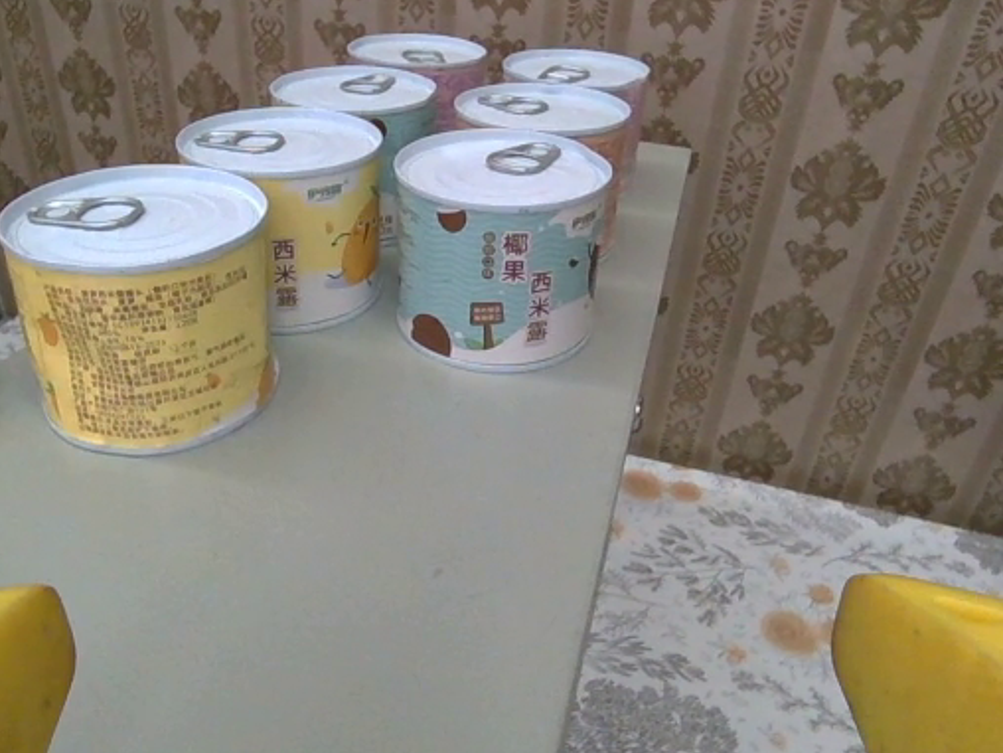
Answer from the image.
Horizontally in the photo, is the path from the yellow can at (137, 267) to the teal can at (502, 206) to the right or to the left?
right
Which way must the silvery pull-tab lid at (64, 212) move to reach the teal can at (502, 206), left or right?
right
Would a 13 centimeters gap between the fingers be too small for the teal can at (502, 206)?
no
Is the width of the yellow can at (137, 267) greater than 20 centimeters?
no
